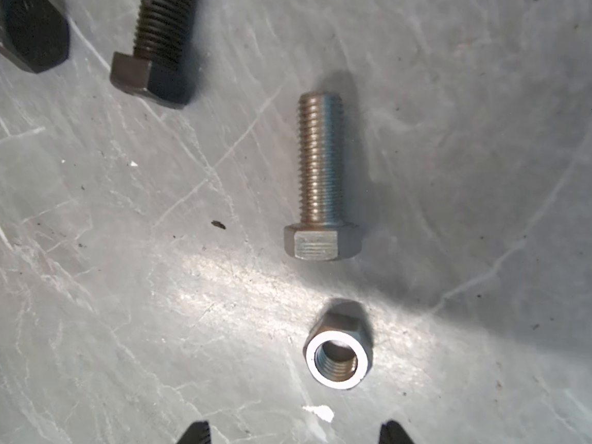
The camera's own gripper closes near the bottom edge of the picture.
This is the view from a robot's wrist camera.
Gripper needs to face the shiny silver screw at x=320, y=237. What's the shift across and up/down?
right 0.010 m, then up 0.040 m
To get the tool pointing straight at the black screw at x=145, y=74, which way do I go and by how much?
left 0.045 m, then up 0.083 m
Could you estimate how far the silver nut at x=337, y=347 is from the fingertips of the gripper?
0.048 m
Would moving the gripper 0.064 m in its pointing direction leave it still before the shiny silver screw at x=320, y=237? (Y/N)
N
